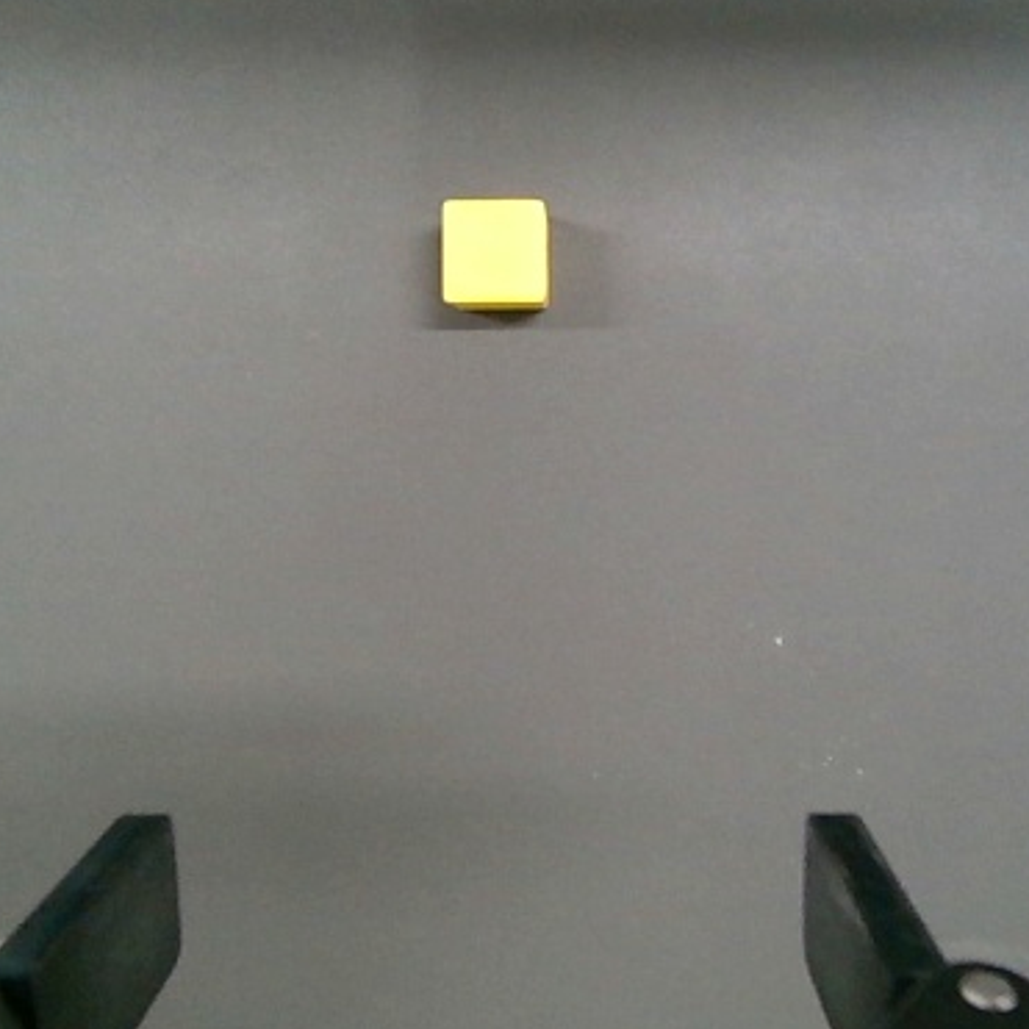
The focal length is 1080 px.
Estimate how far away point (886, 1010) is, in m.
0.11
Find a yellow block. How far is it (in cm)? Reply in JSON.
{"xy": [492, 239], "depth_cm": 52.0}
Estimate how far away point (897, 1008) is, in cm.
11.1
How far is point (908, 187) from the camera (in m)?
0.56
